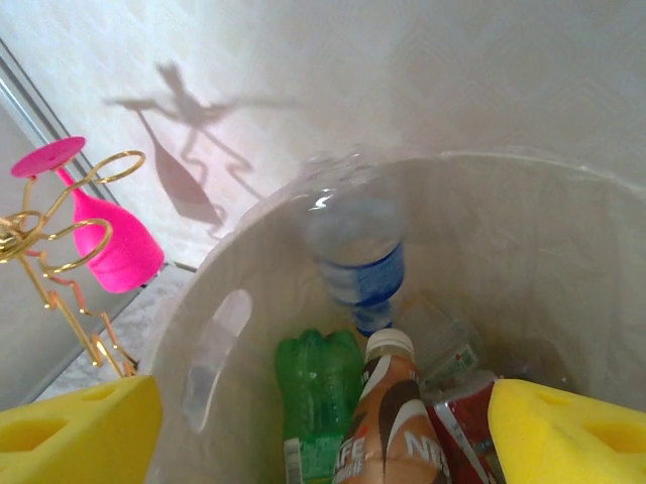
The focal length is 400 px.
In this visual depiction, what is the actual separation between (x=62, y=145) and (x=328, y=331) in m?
0.345

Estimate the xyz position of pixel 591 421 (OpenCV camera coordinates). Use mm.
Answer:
(48, 31, 70)

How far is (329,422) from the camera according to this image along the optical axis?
239mm

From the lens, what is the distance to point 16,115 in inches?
21.74

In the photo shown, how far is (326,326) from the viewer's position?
293 mm

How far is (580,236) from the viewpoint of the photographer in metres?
0.227

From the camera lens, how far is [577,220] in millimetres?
224

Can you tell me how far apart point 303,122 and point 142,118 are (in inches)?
9.01

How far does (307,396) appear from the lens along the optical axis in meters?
0.250

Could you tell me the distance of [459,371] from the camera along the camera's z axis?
282mm

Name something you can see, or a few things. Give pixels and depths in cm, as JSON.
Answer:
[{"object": "bin", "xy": [525, 253], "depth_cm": 26.7}]

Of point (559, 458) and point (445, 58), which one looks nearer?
point (559, 458)

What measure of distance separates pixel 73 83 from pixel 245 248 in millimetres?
411

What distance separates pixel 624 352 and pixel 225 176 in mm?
399

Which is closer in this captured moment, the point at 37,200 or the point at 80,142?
the point at 80,142

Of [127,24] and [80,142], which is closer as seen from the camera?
[127,24]

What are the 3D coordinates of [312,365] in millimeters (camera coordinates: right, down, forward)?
(-7, 79, 262)

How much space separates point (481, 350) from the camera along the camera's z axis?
0.300 m
